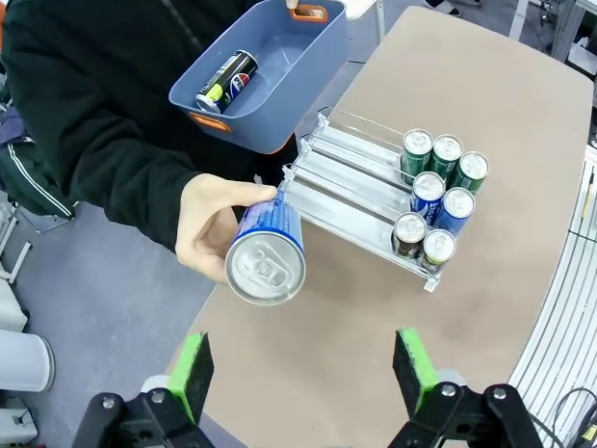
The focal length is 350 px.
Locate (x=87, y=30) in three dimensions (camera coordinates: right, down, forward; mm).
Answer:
(-334, -306, 413)

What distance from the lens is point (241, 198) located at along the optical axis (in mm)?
305

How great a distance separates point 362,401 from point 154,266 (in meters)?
1.533

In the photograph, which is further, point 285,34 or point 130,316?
point 130,316

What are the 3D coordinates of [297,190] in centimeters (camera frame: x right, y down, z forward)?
(-0.3, -7.1, 72.8)

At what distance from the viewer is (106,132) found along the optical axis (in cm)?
43.9

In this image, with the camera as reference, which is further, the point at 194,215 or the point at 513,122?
the point at 513,122

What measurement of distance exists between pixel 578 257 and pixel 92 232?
2.432 m

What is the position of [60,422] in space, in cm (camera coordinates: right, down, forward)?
(-153.8, 126.3, 157.4)

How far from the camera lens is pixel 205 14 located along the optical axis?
561mm

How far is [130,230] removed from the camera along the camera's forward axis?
191.5cm

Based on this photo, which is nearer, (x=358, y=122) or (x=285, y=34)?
(x=285, y=34)

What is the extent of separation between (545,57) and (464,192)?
2.052 feet

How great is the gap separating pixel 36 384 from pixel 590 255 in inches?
105.74

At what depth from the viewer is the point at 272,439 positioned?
575 millimetres

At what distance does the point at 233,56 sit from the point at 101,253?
1827 millimetres

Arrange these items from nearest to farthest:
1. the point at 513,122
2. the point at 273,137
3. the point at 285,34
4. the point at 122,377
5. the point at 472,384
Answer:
the point at 273,137 < the point at 472,384 < the point at 285,34 < the point at 513,122 < the point at 122,377

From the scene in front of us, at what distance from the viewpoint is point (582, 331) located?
596 mm

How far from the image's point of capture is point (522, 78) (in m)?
0.702

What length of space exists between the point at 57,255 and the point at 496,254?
2517mm

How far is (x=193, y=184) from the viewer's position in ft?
1.065

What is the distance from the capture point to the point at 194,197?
1.031 ft

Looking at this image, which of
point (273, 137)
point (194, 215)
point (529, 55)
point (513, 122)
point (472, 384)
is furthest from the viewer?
point (529, 55)
